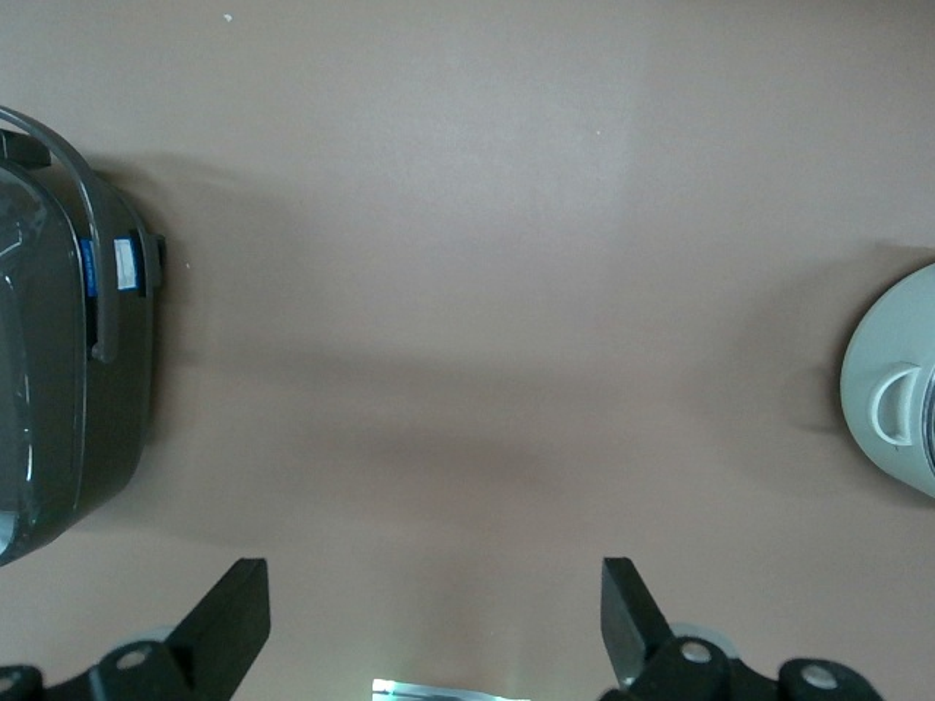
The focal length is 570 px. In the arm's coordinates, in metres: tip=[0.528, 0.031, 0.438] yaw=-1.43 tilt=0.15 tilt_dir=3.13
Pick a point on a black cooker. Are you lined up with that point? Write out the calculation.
Black cooker: at (59, 336)
Going straight down, the gripper lands at: (471, 318)
Gap right in the image ≈ -0.326 m
Gap up in the image ≈ 0.018 m, ignoring height (the point only appears below the landing spot because of the viewpoint)
Image right, in the arm's axes = (cos(yaw), sin(yaw)) = (cos(-1.43), sin(-1.43)) = (0.140, -0.990)
Image up, in the arm's axes = (-sin(yaw), cos(yaw)) = (0.990, 0.140)
Move = gap right × image right + gap up × image up = -0.326 × (0.140, -0.990) + 0.018 × (0.990, 0.140) = (-0.028, 0.325) m
New position = tip + move = (0.528, 0.031) + (-0.028, 0.325) = (0.500, 0.356) m
Length of the move = √((-0.028)² + 0.325²) = 0.326 m
Lined up (within 0.02 m)? 0.326 ≥ 0.02, so no
